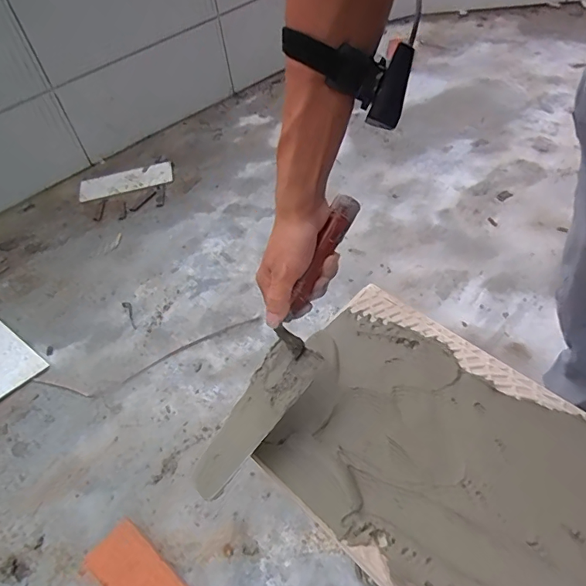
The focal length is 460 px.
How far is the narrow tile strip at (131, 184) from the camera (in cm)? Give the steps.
Edges: (79, 193), (172, 171)
Actual size ~ 29.5 cm
Size in the image = sqrt((172 - 79)**2 + (193 - 171)**2) = 96 px
Depth = focal length * actual size / size in the image = 460 * 29.5 / 96 = 141.4 cm
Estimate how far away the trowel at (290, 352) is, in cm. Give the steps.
Edges: (359, 204), (207, 499)
Actual size ~ 36.6 cm
Size in the image = sqrt((359 - 207)**2 + (499 - 204)**2) = 332 px
Depth = focal length * actual size / size in the image = 460 * 36.6 / 332 = 50.7 cm
